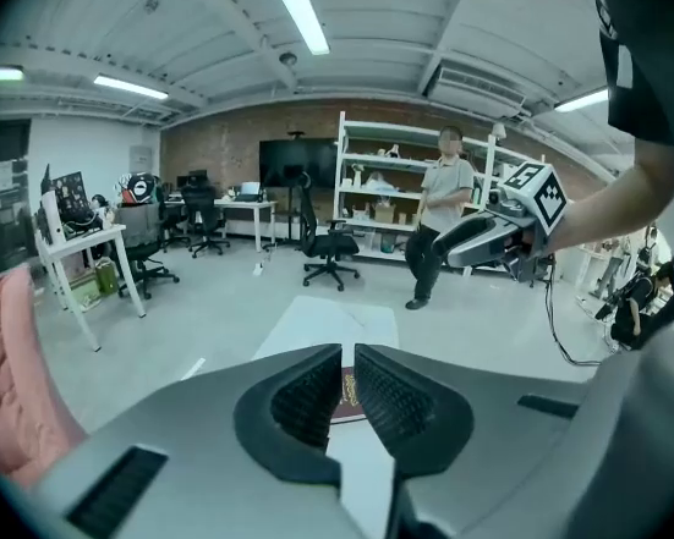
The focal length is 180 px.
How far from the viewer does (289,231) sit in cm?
314.0

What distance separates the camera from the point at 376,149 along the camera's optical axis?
256.5 cm

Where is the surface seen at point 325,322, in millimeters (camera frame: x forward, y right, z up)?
(833, -51, -239)

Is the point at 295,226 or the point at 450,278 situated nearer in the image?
the point at 450,278

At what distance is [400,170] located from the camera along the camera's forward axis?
8.521ft

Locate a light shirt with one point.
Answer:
[443,208]

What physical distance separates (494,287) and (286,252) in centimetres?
320.8

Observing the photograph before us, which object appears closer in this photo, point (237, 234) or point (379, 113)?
point (379, 113)

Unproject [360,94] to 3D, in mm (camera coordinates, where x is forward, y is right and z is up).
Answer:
(2222, 328, 2785)

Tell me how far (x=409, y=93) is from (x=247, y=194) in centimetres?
317.3

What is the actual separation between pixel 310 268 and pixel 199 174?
9.757ft

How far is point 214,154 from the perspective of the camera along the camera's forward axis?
307.9cm

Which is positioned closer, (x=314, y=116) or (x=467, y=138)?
(x=467, y=138)

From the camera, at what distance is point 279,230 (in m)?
3.36

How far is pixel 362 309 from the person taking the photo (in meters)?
0.93

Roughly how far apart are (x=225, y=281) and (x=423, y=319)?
7.026ft

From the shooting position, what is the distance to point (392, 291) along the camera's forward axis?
6.671 ft

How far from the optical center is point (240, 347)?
121.0 cm
